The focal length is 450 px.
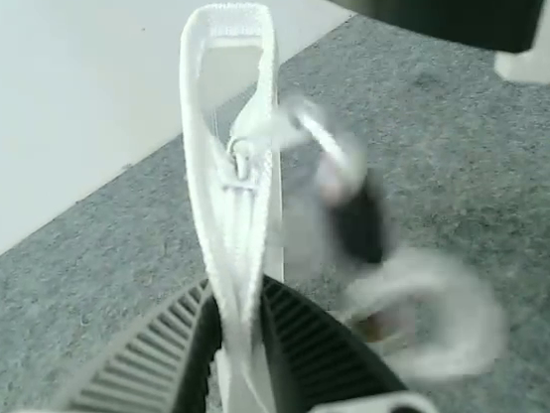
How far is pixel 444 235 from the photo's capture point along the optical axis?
0.285 metres

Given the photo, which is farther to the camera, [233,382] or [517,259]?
[517,259]

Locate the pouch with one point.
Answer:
(232, 159)

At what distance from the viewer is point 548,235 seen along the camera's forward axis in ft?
0.869

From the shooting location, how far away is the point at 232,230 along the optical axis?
0.123 metres

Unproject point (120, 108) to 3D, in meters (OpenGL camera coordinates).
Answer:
(-0.166, 0.105, -0.480)

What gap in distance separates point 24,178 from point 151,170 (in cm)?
13.1

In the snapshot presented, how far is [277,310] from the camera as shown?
0.363ft

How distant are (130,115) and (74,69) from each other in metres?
0.072

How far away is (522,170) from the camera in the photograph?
301 mm

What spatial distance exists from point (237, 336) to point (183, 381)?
0.103 ft

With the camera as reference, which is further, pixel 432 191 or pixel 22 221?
pixel 22 221

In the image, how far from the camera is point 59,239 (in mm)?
404

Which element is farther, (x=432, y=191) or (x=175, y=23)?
(x=175, y=23)

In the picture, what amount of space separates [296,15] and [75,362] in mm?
469

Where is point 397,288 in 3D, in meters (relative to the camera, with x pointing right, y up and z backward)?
(0.074, -0.049, -0.270)

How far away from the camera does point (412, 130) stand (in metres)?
0.359

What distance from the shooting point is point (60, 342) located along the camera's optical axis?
32.1 centimetres
